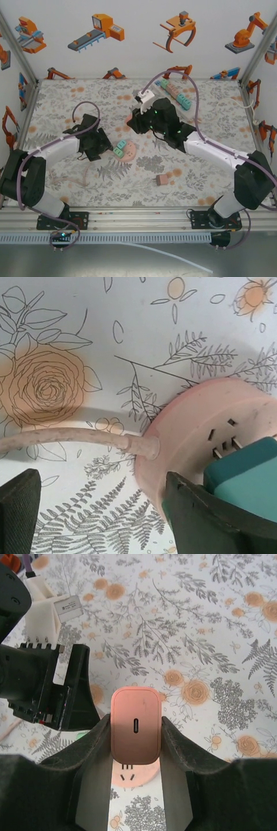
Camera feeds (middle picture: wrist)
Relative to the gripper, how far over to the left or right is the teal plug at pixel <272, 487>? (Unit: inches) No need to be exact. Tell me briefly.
Just about 3 inches to the right.
